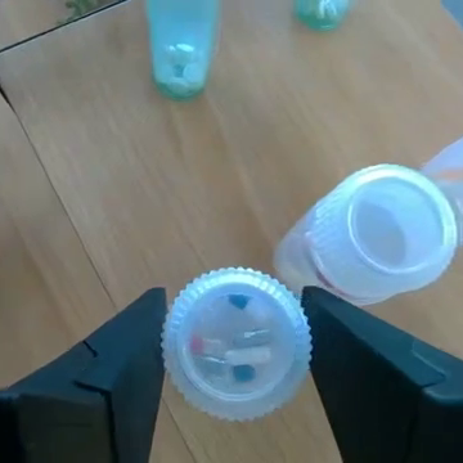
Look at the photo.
**I'm curious how wide the white ribbed cap is.**
0.03 meters

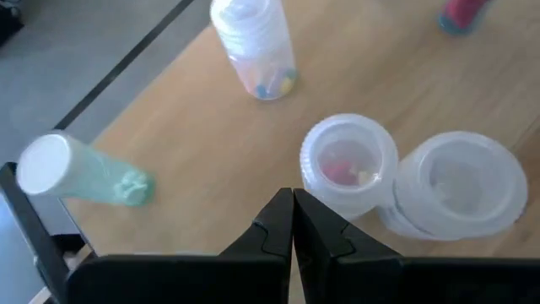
**I'm curious how wide the white cap is.**
0.03 meters

